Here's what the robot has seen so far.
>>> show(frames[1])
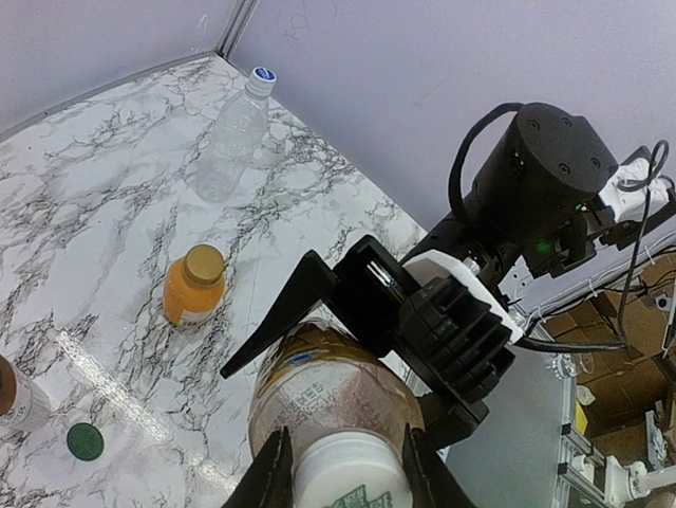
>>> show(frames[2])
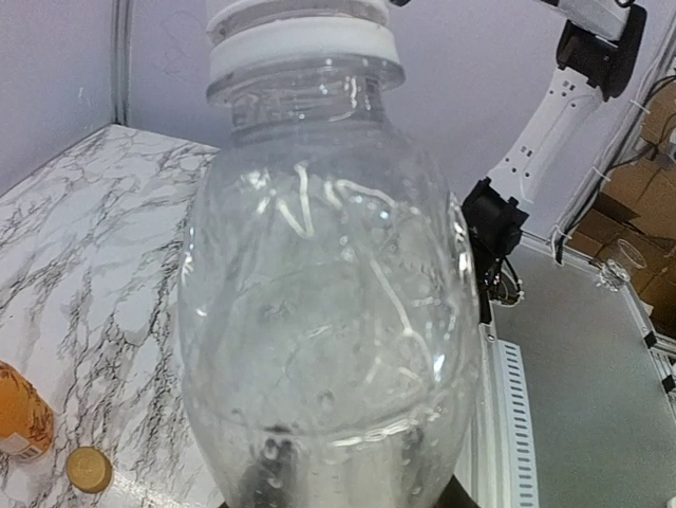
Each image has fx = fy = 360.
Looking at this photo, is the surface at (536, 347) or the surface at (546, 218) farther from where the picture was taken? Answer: surface at (546, 218)
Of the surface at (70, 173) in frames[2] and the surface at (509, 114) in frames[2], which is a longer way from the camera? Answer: surface at (509, 114) in frames[2]
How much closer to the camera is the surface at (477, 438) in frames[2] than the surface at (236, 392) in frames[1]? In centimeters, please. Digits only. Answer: 5.6
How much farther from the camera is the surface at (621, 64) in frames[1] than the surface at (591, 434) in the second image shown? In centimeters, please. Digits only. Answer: 7.6
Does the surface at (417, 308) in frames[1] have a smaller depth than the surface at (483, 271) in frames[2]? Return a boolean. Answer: True
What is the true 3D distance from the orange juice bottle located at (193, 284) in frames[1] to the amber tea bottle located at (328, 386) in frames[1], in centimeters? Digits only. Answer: 24.8
